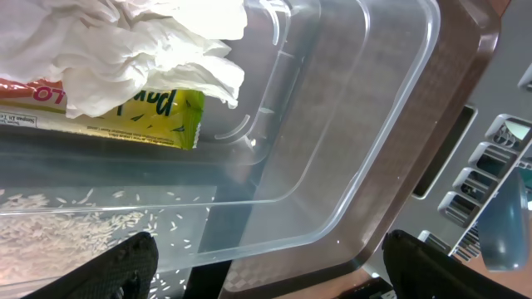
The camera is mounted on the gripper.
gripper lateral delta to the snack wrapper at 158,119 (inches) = left: 2.4
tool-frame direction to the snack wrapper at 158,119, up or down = up
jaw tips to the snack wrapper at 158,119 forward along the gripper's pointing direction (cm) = 7.3
